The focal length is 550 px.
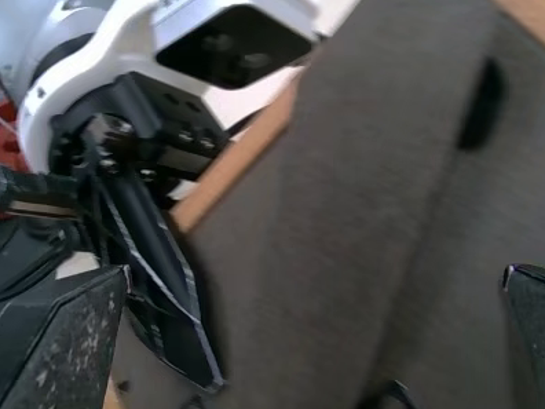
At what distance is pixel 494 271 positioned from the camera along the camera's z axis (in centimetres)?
10.5

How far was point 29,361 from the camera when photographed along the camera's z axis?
2.54 inches

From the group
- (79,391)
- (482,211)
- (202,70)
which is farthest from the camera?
(202,70)

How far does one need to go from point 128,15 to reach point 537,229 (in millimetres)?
124

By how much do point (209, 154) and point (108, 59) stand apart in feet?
0.146

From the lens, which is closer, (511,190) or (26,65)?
(511,190)

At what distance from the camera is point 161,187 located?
180 mm

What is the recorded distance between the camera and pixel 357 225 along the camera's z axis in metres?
0.119

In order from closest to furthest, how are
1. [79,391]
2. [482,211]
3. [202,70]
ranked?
[79,391], [482,211], [202,70]

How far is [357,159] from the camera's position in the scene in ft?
0.396

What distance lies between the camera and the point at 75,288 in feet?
0.271

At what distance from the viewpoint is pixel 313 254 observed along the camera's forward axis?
124 millimetres

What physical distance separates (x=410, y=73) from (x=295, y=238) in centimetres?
4.5

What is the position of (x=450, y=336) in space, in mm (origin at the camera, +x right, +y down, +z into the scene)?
(36, 27, 108)

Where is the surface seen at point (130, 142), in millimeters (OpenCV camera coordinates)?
(-43, -19, 167)

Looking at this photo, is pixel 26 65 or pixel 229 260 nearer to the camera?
pixel 229 260

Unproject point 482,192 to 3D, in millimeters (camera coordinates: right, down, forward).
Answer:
(42, -2, 109)

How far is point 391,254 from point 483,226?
2.0 cm

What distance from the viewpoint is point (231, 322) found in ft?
0.450

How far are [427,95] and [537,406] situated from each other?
6.4 centimetres

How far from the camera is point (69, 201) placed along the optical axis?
0.169 meters

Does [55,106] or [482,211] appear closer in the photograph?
[482,211]

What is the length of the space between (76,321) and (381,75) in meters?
0.081
